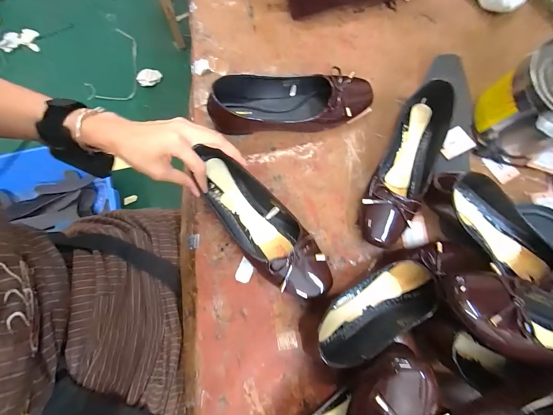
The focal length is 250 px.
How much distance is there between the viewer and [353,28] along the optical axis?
462 mm

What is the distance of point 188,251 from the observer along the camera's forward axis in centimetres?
37.8

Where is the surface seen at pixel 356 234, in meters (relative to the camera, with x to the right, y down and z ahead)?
(0.121, 0.041, 0.378)

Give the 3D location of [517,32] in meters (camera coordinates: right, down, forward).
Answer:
(0.448, -0.324, 0.465)

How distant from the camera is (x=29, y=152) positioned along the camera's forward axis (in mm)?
943

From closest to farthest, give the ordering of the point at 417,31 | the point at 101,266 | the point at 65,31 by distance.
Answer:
the point at 101,266 < the point at 417,31 < the point at 65,31

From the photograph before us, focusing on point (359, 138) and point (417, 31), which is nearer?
point (359, 138)

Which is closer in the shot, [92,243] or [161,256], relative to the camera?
[92,243]

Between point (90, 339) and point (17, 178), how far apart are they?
107.3 centimetres

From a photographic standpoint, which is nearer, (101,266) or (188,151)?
(188,151)

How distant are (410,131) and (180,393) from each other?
0.552m

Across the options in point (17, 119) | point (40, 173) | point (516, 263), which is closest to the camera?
point (17, 119)

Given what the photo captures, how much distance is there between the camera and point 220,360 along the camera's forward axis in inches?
13.18

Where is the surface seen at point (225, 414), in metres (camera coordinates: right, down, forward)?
(-0.066, 0.265, 0.322)

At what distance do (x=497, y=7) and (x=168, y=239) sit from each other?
28.62 inches

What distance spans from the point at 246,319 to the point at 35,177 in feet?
3.776

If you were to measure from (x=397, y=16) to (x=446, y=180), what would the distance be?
1.148 ft

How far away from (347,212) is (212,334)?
260 mm

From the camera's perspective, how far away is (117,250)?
0.377 m

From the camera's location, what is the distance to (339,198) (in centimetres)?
39.1

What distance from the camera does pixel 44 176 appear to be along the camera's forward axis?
3.298ft

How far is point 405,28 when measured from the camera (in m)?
0.471

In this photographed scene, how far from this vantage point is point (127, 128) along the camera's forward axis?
29.1 centimetres
